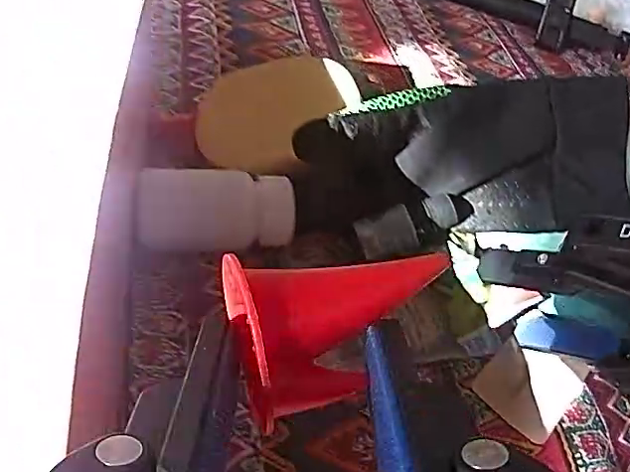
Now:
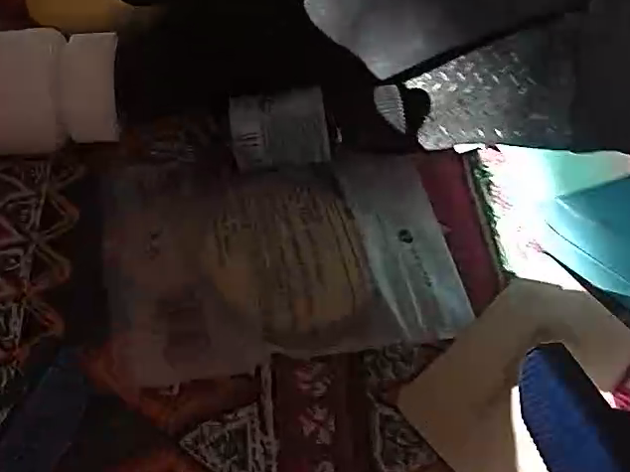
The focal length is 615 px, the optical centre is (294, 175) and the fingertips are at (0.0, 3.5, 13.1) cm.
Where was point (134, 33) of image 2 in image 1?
[298, 177]
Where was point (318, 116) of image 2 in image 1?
[407, 221]
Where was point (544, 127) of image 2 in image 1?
[537, 222]
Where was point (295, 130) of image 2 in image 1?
[395, 229]
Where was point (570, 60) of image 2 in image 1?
[546, 184]
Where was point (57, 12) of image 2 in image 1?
[226, 158]
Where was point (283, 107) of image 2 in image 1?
[385, 218]
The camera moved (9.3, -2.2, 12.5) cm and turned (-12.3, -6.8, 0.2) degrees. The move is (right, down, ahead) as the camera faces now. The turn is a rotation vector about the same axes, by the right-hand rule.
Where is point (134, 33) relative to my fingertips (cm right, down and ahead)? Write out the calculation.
Same point in image 1: (298, 177)
Lens distortion: small
With the camera's turn undone = (298, 177) rotated by (12.3, 6.8, -0.2) degrees = (372, 42)
Disparity in x = 372 − 134 = 238 px
Pixels from centre = 372 − 294 = 78 px
Depth = (focal length × move right − pixels from centre × move ahead) ÷ disparity = (615 × 9.3 − 78 × 12.5) ÷ 238 = (5719.5 − 975) ÷ 238 = 4744.5 ÷ 238 = 19.9 cm
Right of the camera ≈ -5.4 cm
Down from the camera ≈ -4.8 cm
From the fingertips = (right, down, depth) − fingertips = (-5.4, -4.8, 19.9) − (0.0, 3.5, 13.1) = (-5.4, -8.3, 6.8) cm
Between the fingers? no
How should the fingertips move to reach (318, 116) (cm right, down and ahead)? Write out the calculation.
Same point in image 1: (407, 221)
Lens distortion: small
With the camera's turn undone = (407, 221) rotated by (12.3, 6.8, -0.2) degrees = (486, 87)
Disparity in x = 486 − 318 = 168 px
Pixels from centre = 486 − 294 = 192 px
Depth = (focal length × move right − pixels from centre × move ahead) ÷ disparity = (615 × 9.3 − 192 × 12.5) ÷ 168 = (5719.5 − 2400) ÷ 168 = 3319.5 ÷ 168 = 19.8 cm
Right of the camera = (x − centre x) × depth ÷ focal length = (318 − 294) × 19.8 ÷ 615 = 0.8 cm
Down from the camera = (y − centre y) × depth ÷ focal length = (116 − 175) × 19.8 ÷ 615 = -1.9 cm
From the fingertips = (right, down, depth) − fingertips = (0.8, -1.9, 19.8) − (0.0, 3.5, 13.1) = (0.8, -5.4, 6.7) cm
Between the fingers? no
